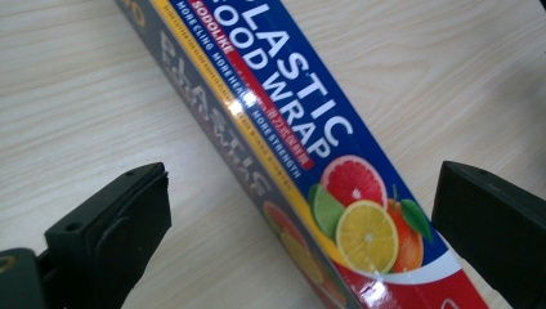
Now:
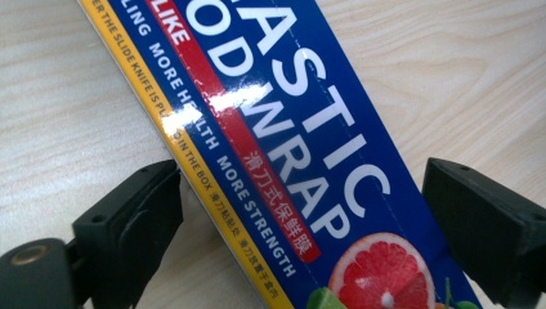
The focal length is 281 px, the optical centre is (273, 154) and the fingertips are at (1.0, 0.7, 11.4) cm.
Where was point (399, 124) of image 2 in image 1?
[368, 109]
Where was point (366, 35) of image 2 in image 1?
[336, 48]
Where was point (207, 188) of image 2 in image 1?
[248, 128]
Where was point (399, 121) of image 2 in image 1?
[367, 107]
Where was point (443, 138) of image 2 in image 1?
[402, 119]
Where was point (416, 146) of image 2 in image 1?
[381, 125]
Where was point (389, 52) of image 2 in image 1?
[355, 59]
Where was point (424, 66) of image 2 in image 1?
[382, 68]
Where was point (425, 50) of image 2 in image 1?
[381, 57]
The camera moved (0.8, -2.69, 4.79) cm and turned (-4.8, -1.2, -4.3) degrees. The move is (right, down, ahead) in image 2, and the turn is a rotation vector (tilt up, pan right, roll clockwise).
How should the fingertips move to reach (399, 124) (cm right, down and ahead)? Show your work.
In image 1: (368, 109)
Lens distortion: small
With the camera's turn undone = (368, 109) rotated by (4.8, 1.2, 4.3) degrees = (380, 92)
Disparity in y = 92 − 124 = -32 px
Pixels from centre = 92 − 154 = -62 px
Depth = (focal length × move down − pixels from centre × move ahead) ÷ disparity = (281 × (-2.69) − (-62) × 4.79) ÷ (-32) = (-755.89 − (-296.98)) ÷ (-32) = -458.91 ÷ (-32) = 14.3 cm
Right of the camera = (x − centre x) × depth ÷ focal length = (399 − 273) × 14.3 ÷ 281 = 6.4 cm
Down from the camera = (y − centre y) × depth ÷ focal length = (124 − 154) × 14.3 ÷ 281 = -1.5 cm
Offset = (right, down, depth) − fingertips = (6.4, -1.5, 14.3) − (1.0, 0.7, 11.4) = (5.4, -2.2, 2.9) cm
Between the fingers? no
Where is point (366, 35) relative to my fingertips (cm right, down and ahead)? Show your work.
In image 1: (336, 48)
Lens distortion: small, but there's too little parallax to triangulate reliably
Estimated depth ≈ 14.1 cm
Right of the camera = (x − centre x) × depth ÷ focal length = (366 − 273) × 14.1 ÷ 281 = 4.7 cm
Down from the camera = (y − centre y) × depth ÷ focal length = (35 − 154) × 14.1 ÷ 281 = -6.0 cm
Offset = (right, down, depth) − fingertips = (4.7, -6.0, 14.1) − (1.0, 0.7, 11.4) = (3.7, -6.7, 2.7) cm
Between the fingers? no
